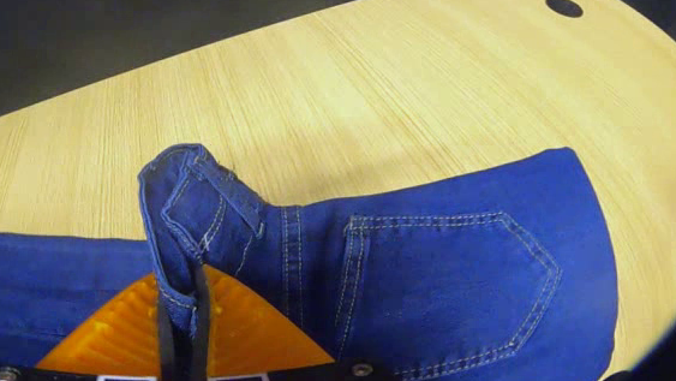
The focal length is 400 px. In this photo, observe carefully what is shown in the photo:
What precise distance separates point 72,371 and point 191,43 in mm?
404

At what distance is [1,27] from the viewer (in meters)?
0.24

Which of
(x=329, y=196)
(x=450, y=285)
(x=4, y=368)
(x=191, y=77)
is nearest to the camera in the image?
(x=4, y=368)

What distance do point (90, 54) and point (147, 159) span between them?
0.16 m

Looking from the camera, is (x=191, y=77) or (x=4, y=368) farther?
(x=191, y=77)

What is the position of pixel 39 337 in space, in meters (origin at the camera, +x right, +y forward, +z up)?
(-0.177, 0.186, -0.127)

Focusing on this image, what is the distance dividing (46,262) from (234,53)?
0.31m

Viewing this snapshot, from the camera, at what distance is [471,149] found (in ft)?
0.98

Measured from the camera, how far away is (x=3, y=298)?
200mm

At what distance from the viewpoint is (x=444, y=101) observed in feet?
1.07

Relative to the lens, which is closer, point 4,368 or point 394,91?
point 4,368

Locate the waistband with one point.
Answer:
(190,212)

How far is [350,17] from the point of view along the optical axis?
406mm

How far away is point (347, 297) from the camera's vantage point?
200mm

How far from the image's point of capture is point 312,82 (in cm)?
35.2

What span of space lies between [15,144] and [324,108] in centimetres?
34.7

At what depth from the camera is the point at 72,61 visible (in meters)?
0.32

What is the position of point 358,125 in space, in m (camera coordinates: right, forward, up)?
(0.018, 0.319, 0.059)
